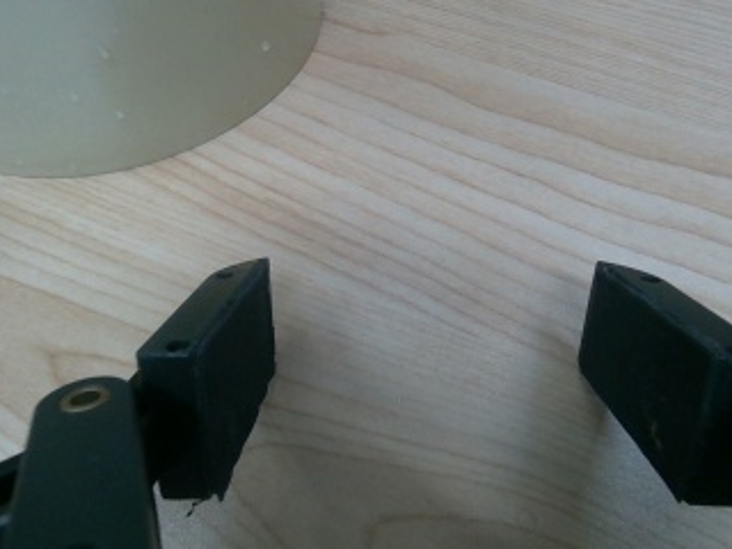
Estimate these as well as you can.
Pixel (243, 161) appears at a camera distance of 13.5 centimeters.
Straight-line distance, pixel (188, 497) to pixel (142, 369): 1.9 centimeters.
From the viewpoint of this photo, pixel (511, 120) is 14.0 centimeters away.
From the look of it, pixel (195, 49) is 11.8 centimeters from the camera.
From the lens, pixel (538, 168) is about 13.1 centimeters away.
A string stretched from pixel (243, 161) to pixel (511, 120) would measure 7.5 centimeters.
